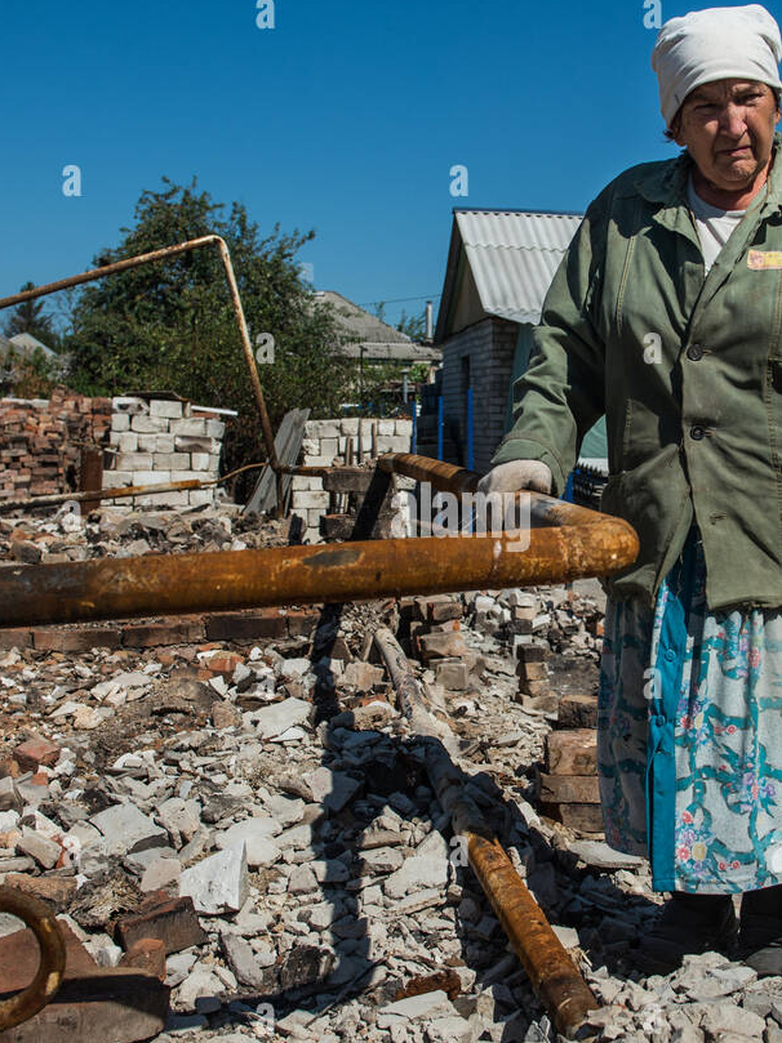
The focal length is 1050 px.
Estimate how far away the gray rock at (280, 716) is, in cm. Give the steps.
Opposite edges: (255, 729), (312, 705)
Actual size ≈ 23.4 cm
Size in pixels = √((312 - 255)² + (729 - 705)²) = 62 px
Distance = focal length × actual size / size in pixels = 1050 × 23.4 / 62 = 396.3 cm
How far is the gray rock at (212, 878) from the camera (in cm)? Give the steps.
Opposite edges: (228, 848), (227, 914)
Actual size ≈ 17.3 cm
Size in pixels = √((228 - 227)² + (914 - 848)²) = 66 px
Distance = focal length × actual size / size in pixels = 1050 × 17.3 / 66 = 275.2 cm
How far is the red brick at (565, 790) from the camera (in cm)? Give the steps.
Opposite edges: (538, 787), (599, 790)
Actual size ≈ 19.4 cm
Size in pixels = √((599 - 538)² + (790 - 787)²) = 61 px
Distance = focal length × actual size / size in pixels = 1050 × 19.4 / 61 = 333.9 cm
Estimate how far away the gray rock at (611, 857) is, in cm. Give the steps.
Opposite edges: (569, 845), (647, 867)
Actual size ≈ 23.6 cm
Size in pixels = √((647 - 569)² + (867 - 845)²) = 81 px
Distance = focal length × actual size / size in pixels = 1050 × 23.6 / 81 = 305.9 cm
